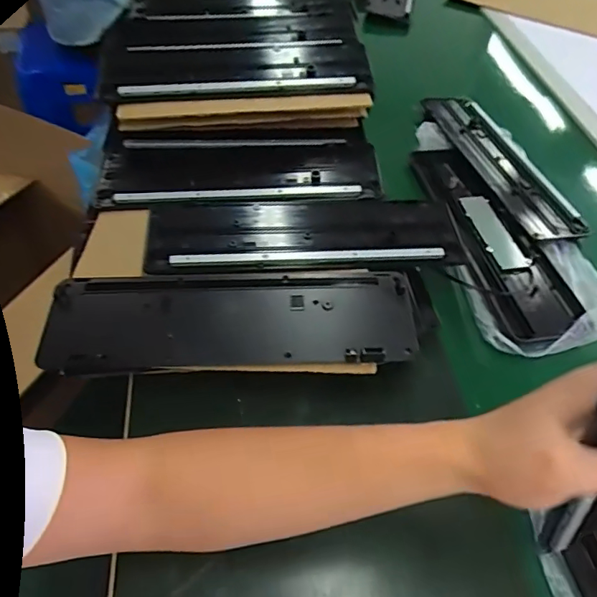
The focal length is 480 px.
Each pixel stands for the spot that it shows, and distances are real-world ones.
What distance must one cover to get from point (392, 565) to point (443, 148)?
2.108ft

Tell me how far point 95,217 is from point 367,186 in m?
0.34

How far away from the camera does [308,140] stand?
26.17 inches

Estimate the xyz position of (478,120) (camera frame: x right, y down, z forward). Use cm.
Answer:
(30.1, -29.8, 80.9)

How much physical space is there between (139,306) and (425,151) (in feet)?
1.73

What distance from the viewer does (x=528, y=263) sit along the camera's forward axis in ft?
2.07

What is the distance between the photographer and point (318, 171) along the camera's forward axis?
616 millimetres

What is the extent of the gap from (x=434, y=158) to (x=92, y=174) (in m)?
0.52

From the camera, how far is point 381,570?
39.0cm

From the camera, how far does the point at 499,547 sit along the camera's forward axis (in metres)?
0.40

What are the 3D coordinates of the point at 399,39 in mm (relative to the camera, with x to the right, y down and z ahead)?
(239, -614, 1147)

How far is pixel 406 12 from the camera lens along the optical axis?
111.4 cm

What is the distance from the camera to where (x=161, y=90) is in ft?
2.03

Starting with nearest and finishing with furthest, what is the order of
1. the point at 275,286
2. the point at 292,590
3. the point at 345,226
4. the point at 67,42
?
the point at 292,590
the point at 275,286
the point at 345,226
the point at 67,42

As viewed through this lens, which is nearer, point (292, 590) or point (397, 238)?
point (292, 590)

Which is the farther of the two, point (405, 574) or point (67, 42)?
point (67, 42)

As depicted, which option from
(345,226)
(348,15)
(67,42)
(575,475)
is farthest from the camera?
(67,42)

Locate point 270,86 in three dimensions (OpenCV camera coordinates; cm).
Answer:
(-3.6, -26.8, 61.2)

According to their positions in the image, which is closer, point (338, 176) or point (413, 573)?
point (413, 573)

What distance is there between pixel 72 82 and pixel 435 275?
3.717 ft

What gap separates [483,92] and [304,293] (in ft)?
3.49

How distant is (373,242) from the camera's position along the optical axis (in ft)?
1.77

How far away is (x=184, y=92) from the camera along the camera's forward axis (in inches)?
24.07
